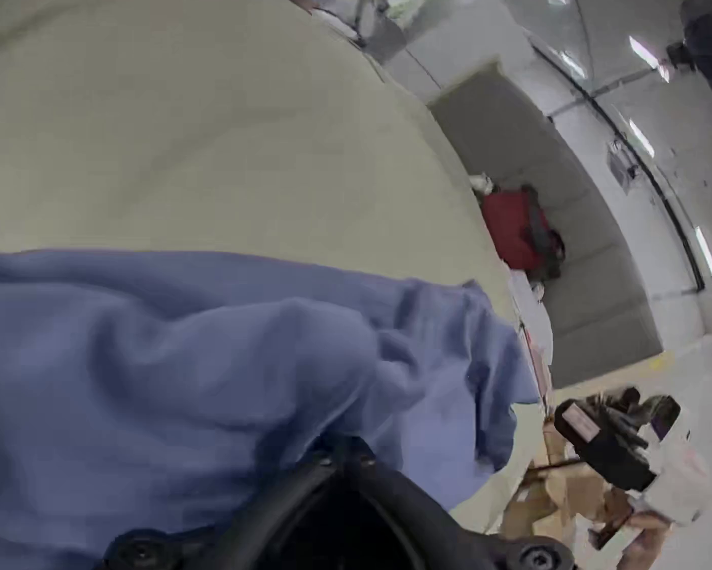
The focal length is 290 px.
true distance the point at (142, 184) to the point at (570, 279) - 867 millimetres
true distance the point at (118, 155) to the point at (362, 141) - 254 millimetres
true distance the point at (373, 253) to the point at (414, 219) - 117 millimetres
viewer distance to the point at (362, 141) - 295 millimetres
nearer to lens (the point at (118, 155) / the point at (414, 219)) - the point at (118, 155)
depth to the point at (142, 184) - 96 millimetres
the point at (373, 253) depth value - 210 millimetres
the point at (415, 80) distance to camera - 2582 millimetres
